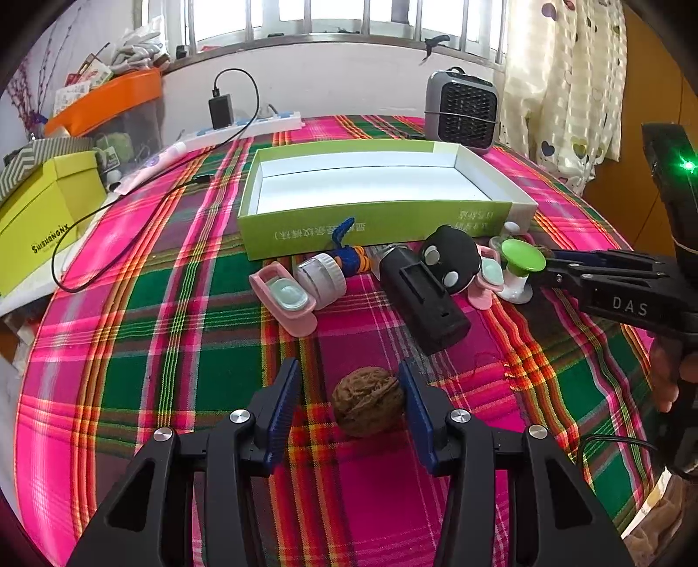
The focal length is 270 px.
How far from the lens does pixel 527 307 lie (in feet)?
0.504

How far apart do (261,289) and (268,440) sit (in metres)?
0.084

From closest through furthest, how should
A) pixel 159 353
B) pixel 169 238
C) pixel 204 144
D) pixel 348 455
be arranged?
1. pixel 348 455
2. pixel 159 353
3. pixel 169 238
4. pixel 204 144

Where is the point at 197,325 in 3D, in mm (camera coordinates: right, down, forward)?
(-91, 17, 143)

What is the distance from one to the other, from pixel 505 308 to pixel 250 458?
0.162m

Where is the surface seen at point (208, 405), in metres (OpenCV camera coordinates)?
(-0.069, 0.054, 0.112)

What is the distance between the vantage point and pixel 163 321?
0.144m

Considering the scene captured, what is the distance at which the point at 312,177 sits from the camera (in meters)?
0.263

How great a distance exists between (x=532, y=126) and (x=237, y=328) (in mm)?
925

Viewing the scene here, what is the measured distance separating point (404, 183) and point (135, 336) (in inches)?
10.72

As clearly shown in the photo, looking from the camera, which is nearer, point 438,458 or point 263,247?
point 438,458

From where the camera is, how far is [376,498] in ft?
0.286

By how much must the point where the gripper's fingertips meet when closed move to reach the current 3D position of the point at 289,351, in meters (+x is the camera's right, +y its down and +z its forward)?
(-0.030, -0.007, 0.004)

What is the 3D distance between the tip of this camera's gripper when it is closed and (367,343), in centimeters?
1.6

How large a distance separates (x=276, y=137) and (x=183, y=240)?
0.969 feet

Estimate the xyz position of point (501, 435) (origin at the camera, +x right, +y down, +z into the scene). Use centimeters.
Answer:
(4.9, 4.4, 6.7)

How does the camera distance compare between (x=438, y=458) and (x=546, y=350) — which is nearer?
(x=438, y=458)

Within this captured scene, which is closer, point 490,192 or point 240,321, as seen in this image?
point 240,321

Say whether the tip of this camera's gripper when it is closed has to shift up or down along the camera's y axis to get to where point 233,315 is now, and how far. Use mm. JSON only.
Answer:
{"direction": "up", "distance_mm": 23}

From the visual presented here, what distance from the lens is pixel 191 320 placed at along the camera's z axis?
0.476 ft

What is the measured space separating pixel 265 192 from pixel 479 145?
12.72 inches

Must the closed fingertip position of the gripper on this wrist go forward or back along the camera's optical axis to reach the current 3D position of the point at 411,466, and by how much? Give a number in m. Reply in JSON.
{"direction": "back", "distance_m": 0.034}

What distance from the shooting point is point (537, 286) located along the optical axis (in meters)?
0.167

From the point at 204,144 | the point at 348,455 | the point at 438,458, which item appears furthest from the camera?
the point at 204,144

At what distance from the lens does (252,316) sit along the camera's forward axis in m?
0.148

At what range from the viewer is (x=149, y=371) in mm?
120

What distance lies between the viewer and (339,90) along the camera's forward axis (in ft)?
1.691
